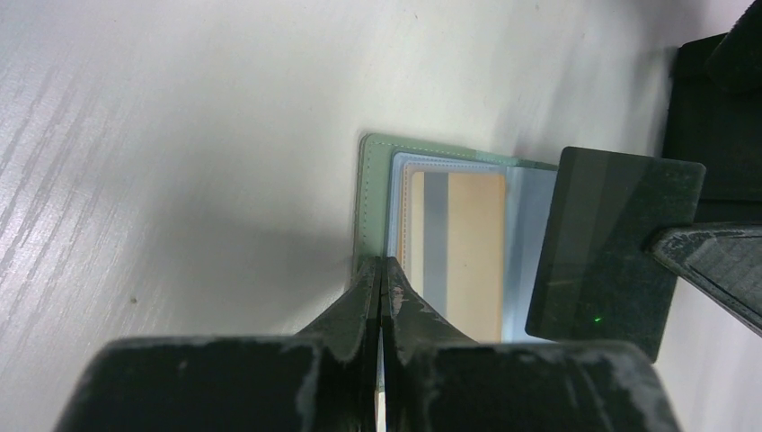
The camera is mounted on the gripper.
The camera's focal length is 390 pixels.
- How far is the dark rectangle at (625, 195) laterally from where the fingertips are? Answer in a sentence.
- The left-right offset of the dark rectangle at (625, 195) with respect to the end effector is 9.9 cm to the right.
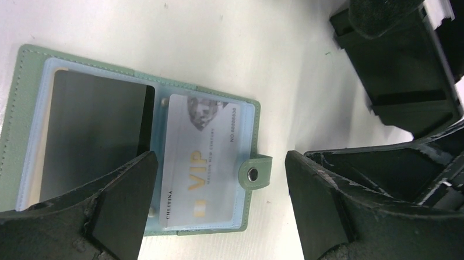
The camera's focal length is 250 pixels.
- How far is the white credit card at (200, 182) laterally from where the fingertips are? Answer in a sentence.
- The left-right offset of the white credit card at (200, 182) with respect to the end effector is 1.4 cm to the left.
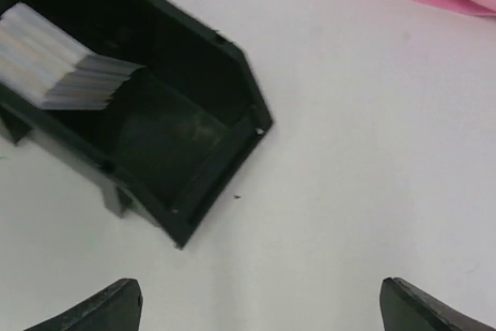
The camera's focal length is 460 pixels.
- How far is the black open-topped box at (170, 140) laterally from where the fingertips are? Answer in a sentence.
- The left-right offset of the black open-topped box at (170, 140) with respect to the end effector is 6.9 cm to the left.
